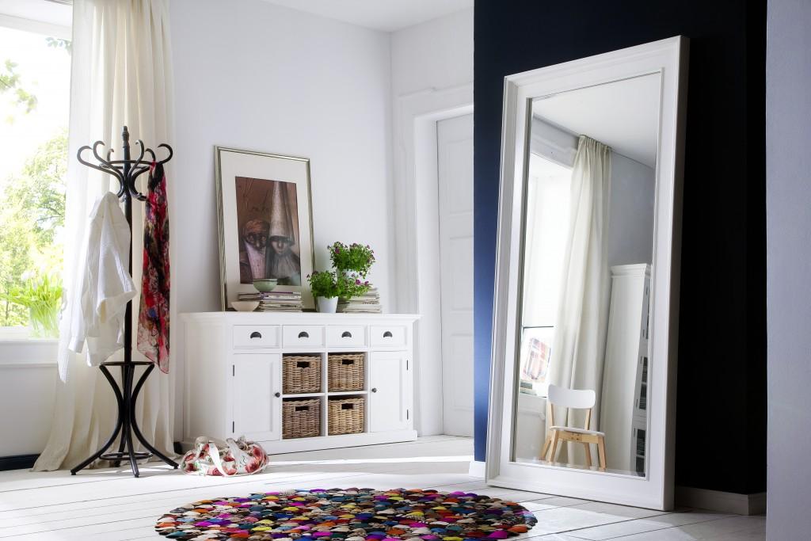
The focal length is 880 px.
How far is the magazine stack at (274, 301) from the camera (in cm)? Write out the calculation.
Edge pixels: (238, 299), (302, 299)
Actual size ≈ 39.6 cm
Apparent size = 302 − 238 = 64 px
Depth = focal length × actual size / apparent size = 880 × 39.6 / 64 = 544.5 cm
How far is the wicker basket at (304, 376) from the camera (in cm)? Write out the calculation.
Edge pixels: (301, 355), (301, 393)
Actual size ≈ 23.9 cm
Apparent size = 393 − 355 = 38 px
Depth = focal length × actual size / apparent size = 880 × 23.9 / 38 = 553.5 cm
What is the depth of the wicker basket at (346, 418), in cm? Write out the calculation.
Edge pixels: (346, 397), (346, 434)
Actual size ≈ 23.5 cm
Apparent size = 434 − 397 = 37 px
Depth = focal length × actual size / apparent size = 880 × 23.5 / 37 = 558.9 cm
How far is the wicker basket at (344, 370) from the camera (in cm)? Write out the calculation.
Edge pixels: (345, 353), (345, 391)
Actual size ≈ 24.7 cm
Apparent size = 391 − 353 = 38 px
Depth = focal length × actual size / apparent size = 880 × 24.7 / 38 = 572.0 cm
